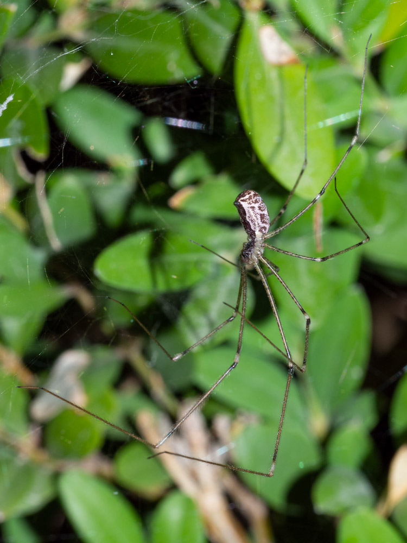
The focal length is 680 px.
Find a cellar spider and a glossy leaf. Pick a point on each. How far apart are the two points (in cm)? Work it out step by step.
Cellar spider: pixel (252, 260), depth ≈ 6.7 cm
Glossy leaf: pixel (280, 114), depth ≈ 5.8 cm
Offset across the image ≈ 1.2 cm
Depth offset = 6.7 - 5.8 = 0.9 cm
Total distance = √(offset across the image² + depth offset²) = √(1.2² + 0.9²) = 1.5 cm
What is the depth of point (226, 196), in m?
0.06
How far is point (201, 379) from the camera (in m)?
0.07
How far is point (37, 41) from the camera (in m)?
0.06
